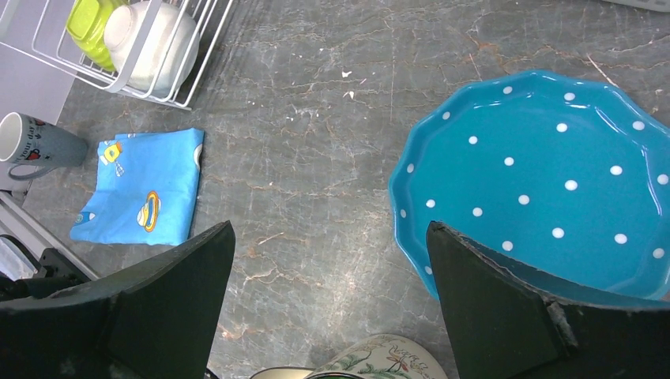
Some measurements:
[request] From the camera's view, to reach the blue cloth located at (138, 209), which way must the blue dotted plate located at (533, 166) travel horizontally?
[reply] left
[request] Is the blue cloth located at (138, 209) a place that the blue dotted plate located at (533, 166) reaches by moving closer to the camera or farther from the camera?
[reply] farther
